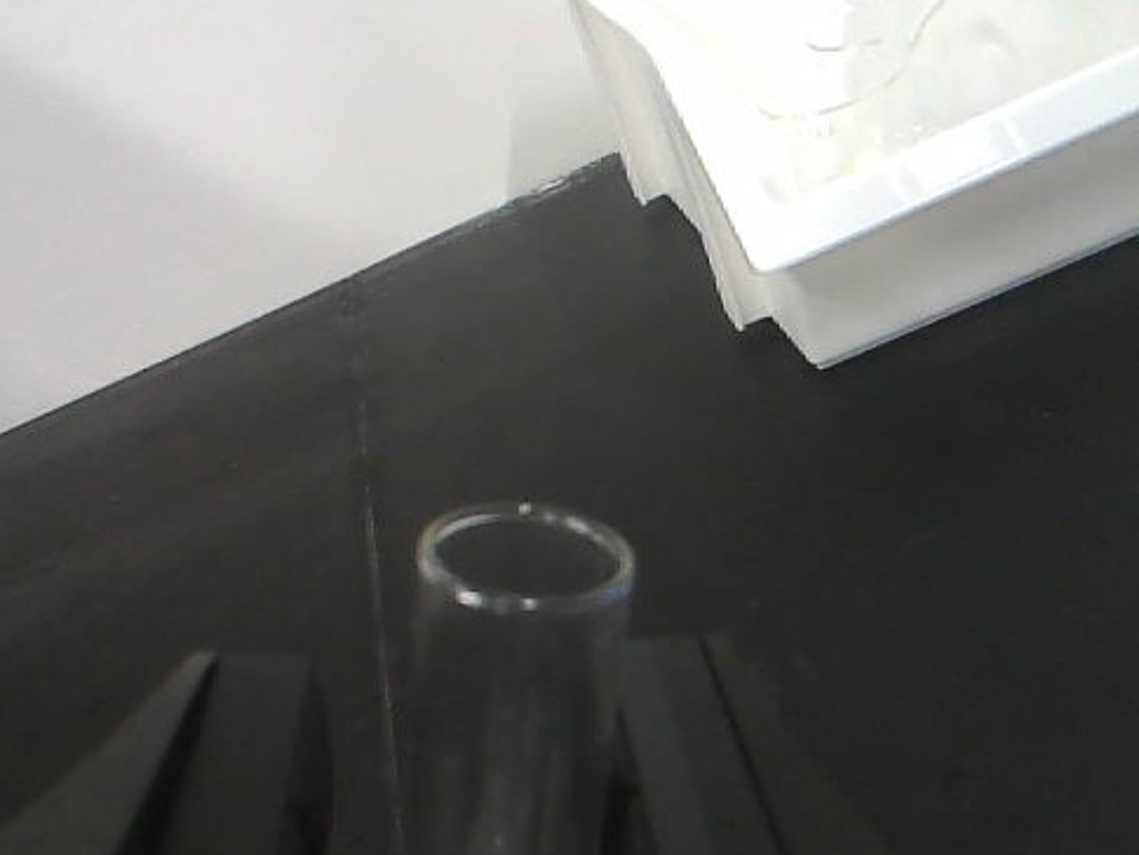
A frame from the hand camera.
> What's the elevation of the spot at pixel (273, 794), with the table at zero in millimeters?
Approximately 164 millimeters
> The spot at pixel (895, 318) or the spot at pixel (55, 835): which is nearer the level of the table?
The spot at pixel (895, 318)
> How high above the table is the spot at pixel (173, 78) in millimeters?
Approximately 144 millimeters
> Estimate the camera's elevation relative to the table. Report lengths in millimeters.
Approximately 224 millimeters
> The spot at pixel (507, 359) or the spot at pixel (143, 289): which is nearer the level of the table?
The spot at pixel (507, 359)
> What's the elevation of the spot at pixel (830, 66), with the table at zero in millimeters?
Approximately 34 millimeters
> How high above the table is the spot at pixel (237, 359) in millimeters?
Approximately 0 millimeters
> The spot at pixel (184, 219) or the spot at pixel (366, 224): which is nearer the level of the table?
The spot at pixel (366, 224)
